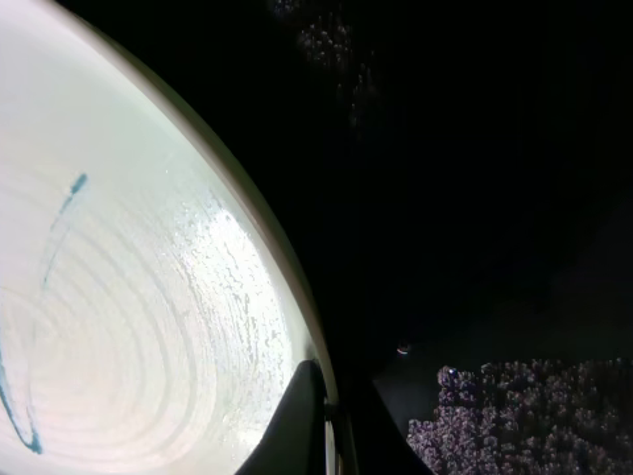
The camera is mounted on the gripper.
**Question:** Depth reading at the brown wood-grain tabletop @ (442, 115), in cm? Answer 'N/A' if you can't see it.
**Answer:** N/A

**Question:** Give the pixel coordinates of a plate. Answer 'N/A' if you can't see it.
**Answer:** (99, 304)

